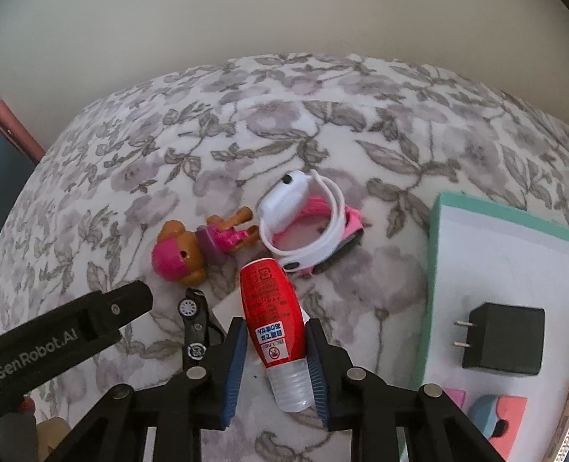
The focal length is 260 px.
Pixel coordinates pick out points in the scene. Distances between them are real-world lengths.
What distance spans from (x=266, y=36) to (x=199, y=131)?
0.252 metres

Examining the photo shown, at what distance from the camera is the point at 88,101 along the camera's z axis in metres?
0.555

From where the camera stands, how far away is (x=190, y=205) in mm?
219

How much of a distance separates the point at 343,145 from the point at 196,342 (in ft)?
0.637

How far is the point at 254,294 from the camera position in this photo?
0.118 metres

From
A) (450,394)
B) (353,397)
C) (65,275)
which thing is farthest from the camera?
(65,275)

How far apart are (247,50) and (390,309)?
0.467 meters

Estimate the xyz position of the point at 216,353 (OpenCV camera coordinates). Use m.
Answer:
(-0.026, 0.046, 0.086)

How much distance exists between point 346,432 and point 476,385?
88 mm

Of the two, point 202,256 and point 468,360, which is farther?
point 202,256

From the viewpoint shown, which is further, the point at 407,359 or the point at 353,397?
the point at 407,359

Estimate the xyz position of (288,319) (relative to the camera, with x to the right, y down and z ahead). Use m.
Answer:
(0.002, 0.039, 0.109)

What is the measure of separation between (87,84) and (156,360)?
0.808m

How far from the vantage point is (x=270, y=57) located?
35.1 cm

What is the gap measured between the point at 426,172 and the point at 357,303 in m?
0.125

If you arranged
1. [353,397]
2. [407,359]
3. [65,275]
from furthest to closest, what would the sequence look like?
[65,275], [407,359], [353,397]

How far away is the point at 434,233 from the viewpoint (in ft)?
0.462

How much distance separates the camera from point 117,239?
0.219m

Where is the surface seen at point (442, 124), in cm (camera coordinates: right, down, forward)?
(15.1, -10.6, 19.8)

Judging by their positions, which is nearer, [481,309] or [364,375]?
[364,375]

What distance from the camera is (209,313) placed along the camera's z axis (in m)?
0.141

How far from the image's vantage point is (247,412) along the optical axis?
0.128m

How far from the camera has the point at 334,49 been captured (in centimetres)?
33.5
